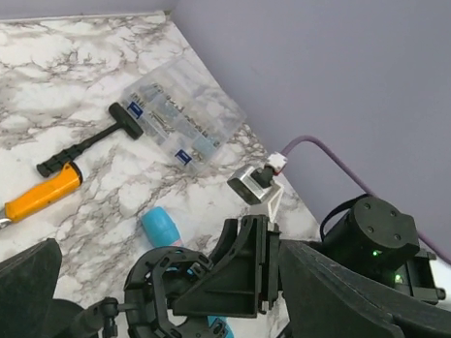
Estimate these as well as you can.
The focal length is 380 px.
(1) How much space is there between your fingertips and the orange utility knife at (48, 192), in cm?
Solution: 42 centimetres
